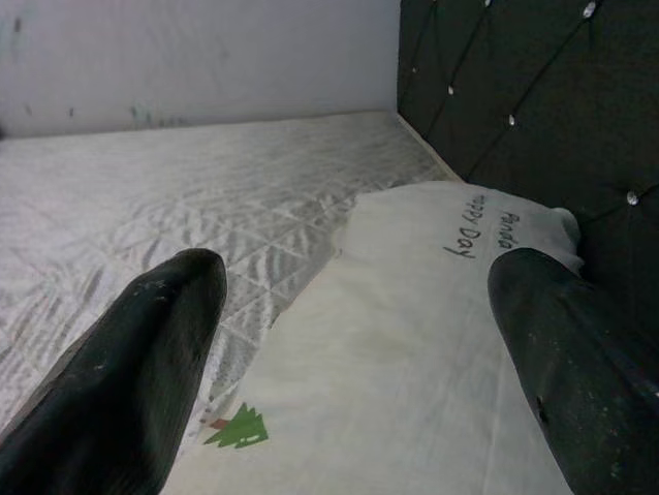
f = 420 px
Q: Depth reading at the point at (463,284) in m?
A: 0.372 metres
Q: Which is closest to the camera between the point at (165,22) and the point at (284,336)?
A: The point at (284,336)
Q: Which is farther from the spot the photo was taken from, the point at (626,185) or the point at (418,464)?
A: The point at (626,185)
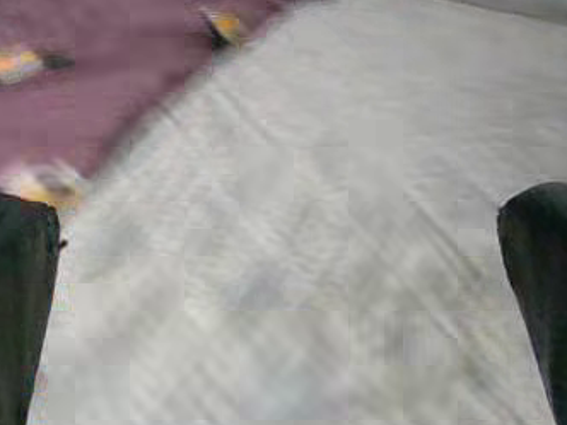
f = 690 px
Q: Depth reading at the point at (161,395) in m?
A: 0.501 metres
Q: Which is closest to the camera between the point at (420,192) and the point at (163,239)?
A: The point at (163,239)
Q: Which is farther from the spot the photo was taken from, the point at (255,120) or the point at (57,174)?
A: The point at (255,120)
